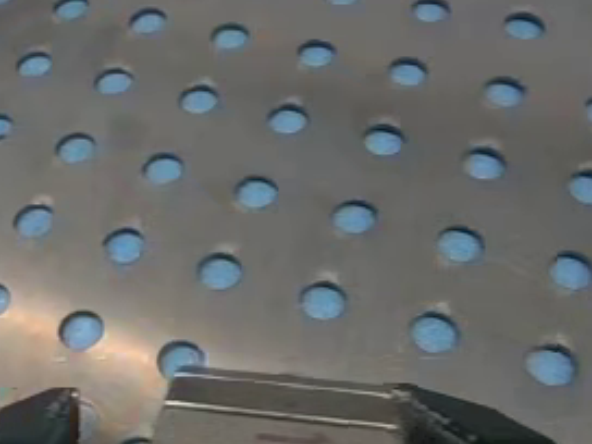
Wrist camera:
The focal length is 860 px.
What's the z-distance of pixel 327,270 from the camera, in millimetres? 129mm
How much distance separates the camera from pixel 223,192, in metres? 0.136m
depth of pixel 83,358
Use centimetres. 11.6cm
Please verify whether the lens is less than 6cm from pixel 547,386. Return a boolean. false
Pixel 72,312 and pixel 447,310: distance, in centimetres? 5.3cm
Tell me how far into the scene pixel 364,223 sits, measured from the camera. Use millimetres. 135mm
